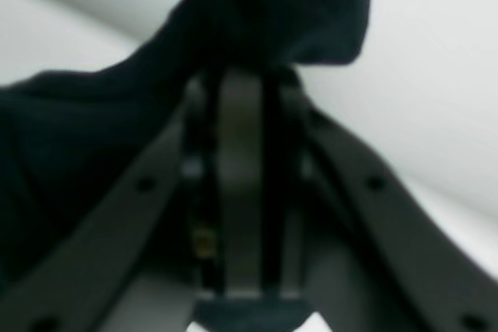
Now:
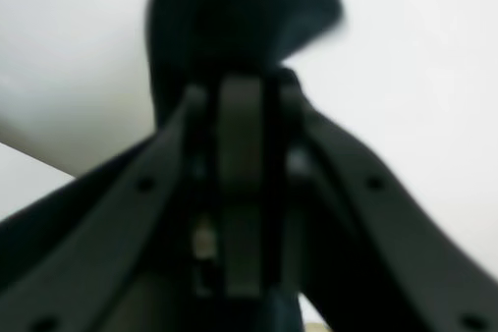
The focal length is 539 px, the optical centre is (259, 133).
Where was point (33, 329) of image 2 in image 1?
on the gripper
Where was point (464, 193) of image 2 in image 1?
out of view
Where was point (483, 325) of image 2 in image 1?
on the gripper
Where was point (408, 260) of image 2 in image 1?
on the gripper
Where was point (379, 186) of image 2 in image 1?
on the gripper
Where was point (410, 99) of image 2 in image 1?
out of view
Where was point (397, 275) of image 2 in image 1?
on the gripper
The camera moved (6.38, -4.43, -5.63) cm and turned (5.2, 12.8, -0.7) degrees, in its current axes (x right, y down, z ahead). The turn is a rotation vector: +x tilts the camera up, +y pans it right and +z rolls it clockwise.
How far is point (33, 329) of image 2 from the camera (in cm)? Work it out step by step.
Match in image 1: it moves with the camera, so can't triangulate
Depth: about 5.8 cm
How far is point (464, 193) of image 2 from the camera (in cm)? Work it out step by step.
Match in image 1: out of view, so can't triangulate
Depth: about 61.3 cm
